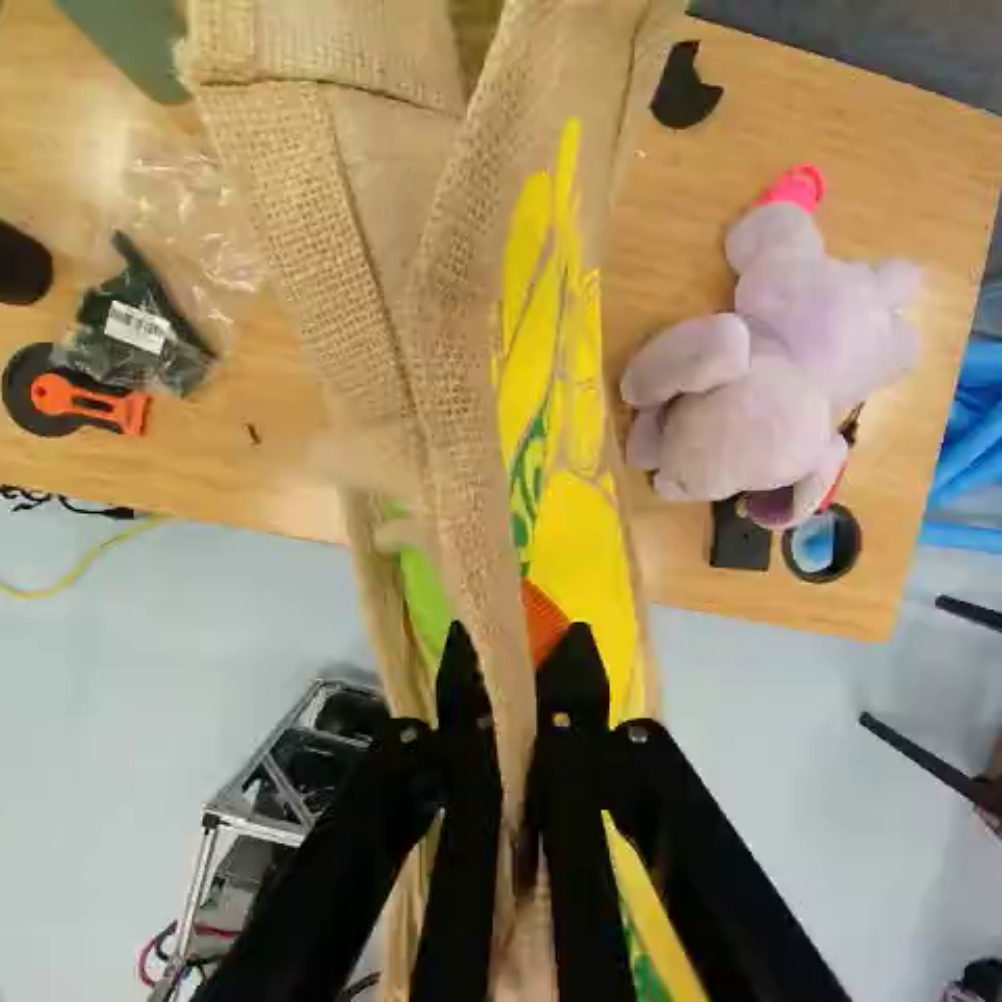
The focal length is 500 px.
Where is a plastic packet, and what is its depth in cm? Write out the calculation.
Position in the image: (178, 261)
Edge pixels: (96, 241), (242, 303)
Size in pixels = √((242 − 96)² + (303 − 241)²) = 159 px
Real size ≈ 15.1 cm
Depth = focal length × real size ÷ size in pixels = 500 × 15.1 ÷ 159 = 47.5 cm
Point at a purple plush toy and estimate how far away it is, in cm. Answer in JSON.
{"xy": [740, 395], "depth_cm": 37.3}
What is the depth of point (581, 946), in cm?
8.3
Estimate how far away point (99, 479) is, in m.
0.508
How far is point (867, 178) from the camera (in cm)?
52.7
